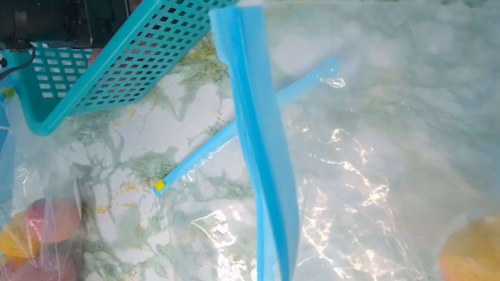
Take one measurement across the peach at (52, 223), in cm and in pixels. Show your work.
Real span ≈ 5.1 cm
Edge pixels: (51, 200), (54, 242)
Span in pixels = sqrt((54 - 51)^2 + (242 - 200)^2) = 42 px
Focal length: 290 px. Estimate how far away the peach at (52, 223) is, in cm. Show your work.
Distance from the camera = focal length * real span / span in pixels = 290 * 5.1 / 42 = 35.2 cm
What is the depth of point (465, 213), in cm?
21.3
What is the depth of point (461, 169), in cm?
21.4
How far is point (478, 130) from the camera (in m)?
0.210
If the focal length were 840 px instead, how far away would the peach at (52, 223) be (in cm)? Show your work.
Distance from the camera = focal length * real span / span in pixels = 840 * 5.1 / 42 = 102.0 cm
